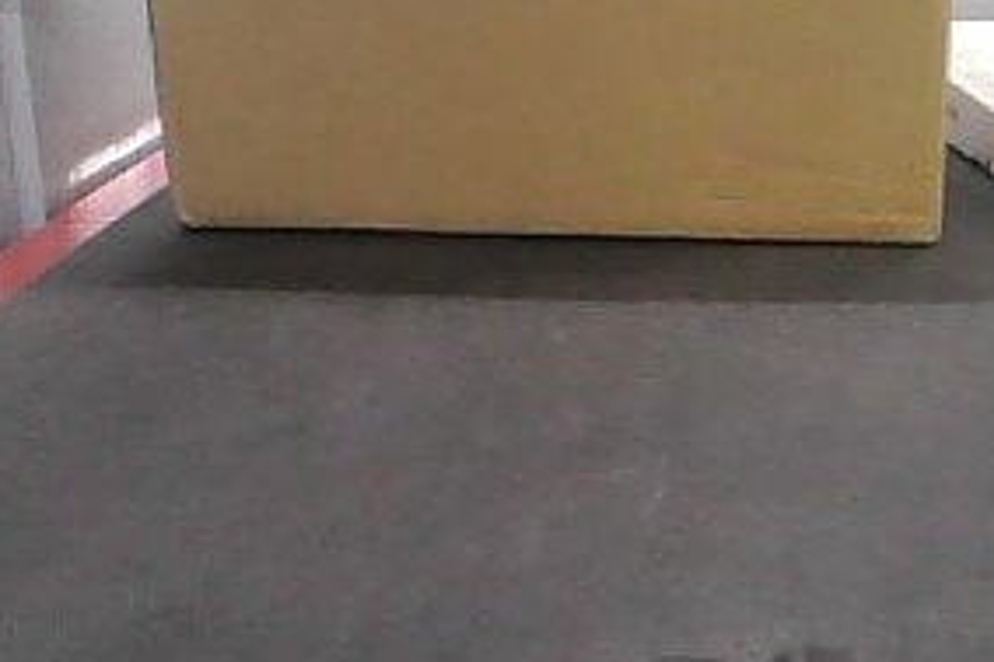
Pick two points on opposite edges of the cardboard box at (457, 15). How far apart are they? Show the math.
Real size ≈ 43.6 cm
Opposite edges: (151, 9), (946, 25)
Size in the image = √((946 - 151)² + (25 - 9)²) = 795 px
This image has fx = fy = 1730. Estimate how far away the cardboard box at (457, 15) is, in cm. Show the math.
Depth = focal length × real size / size in the image = 1730 × 43.6 / 795 = 94.9 cm
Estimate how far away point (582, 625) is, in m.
0.546
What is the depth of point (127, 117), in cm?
125.3
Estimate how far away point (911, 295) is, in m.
0.900
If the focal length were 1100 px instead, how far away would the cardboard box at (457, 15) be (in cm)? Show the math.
Depth = focal length × real size / size in the image = 1100 × 43.6 / 795 = 60.3 cm
